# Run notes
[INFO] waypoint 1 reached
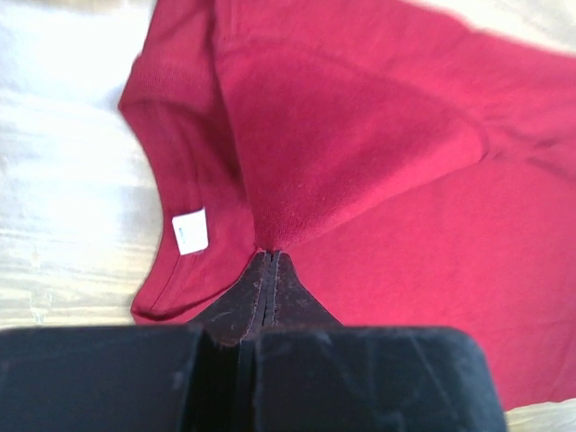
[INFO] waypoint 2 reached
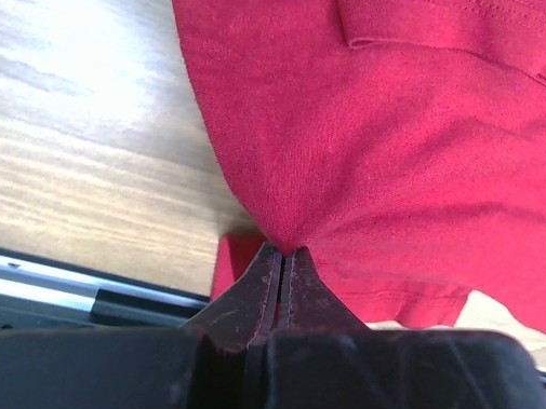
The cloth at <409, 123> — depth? The camera is 203 mm from the cloth at <409, 123>.
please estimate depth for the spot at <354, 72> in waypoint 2 Around 194 mm.
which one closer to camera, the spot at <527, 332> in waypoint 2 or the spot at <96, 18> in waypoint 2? The nearer one is the spot at <96, 18> in waypoint 2.
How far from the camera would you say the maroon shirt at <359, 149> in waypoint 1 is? 242 mm from the camera.
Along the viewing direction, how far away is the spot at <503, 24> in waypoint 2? It's roughly 193 mm from the lens.
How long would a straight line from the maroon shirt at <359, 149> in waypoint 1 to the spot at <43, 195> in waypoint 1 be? About 196 mm apart.
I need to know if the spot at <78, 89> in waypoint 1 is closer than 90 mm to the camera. no
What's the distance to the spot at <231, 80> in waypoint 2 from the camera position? 186 mm from the camera.
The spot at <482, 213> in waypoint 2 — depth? Estimated at 243 mm.
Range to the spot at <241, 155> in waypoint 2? I'd estimate 178 mm.
